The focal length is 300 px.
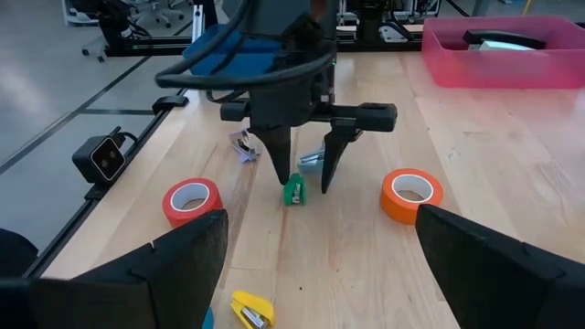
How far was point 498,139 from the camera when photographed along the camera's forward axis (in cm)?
40.4

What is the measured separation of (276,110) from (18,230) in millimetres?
1730

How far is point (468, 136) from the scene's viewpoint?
0.41m

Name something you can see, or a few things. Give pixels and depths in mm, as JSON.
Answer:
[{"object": "yellow stapler", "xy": [251, 312], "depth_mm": 237}, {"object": "light blue staple remover", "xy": [311, 162], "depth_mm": 362}]

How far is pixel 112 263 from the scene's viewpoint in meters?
0.06

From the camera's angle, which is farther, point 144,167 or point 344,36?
point 344,36

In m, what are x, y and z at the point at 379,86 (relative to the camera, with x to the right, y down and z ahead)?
(0.157, -0.146, 0.541)

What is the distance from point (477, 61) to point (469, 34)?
0.12 m

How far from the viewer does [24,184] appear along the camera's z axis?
162.2cm

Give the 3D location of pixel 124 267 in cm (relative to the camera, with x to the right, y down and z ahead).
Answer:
(-3.6, 2.1, 6.2)

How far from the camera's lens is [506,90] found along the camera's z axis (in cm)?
50.3

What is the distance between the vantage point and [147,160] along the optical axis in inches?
16.29

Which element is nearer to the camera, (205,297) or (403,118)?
(205,297)

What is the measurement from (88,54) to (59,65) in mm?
314

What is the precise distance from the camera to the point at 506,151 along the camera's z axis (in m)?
0.39

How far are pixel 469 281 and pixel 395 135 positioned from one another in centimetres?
36.7

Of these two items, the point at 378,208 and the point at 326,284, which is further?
the point at 378,208

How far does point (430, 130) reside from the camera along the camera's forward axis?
43.0 cm
